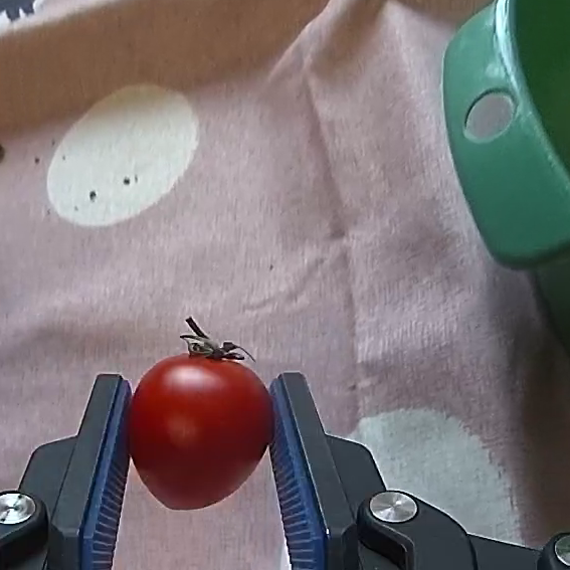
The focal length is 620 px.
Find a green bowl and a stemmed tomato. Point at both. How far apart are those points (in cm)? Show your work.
Green bowl: pixel (527, 187), depth ~ 10.9 cm
Stemmed tomato: pixel (200, 430), depth ~ 10.7 cm
Offset across the image ~ 7.7 cm
Depth offset = 10.9 - 10.7 = 0.2 cm
Straight-line distance = sqrt(offset across the image**2 + depth offset**2) = sqrt(7.7**2 + 0.2**2) = 7.7 cm
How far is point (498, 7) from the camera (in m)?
0.132
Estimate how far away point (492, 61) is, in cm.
12.5
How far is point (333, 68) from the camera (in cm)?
21.2
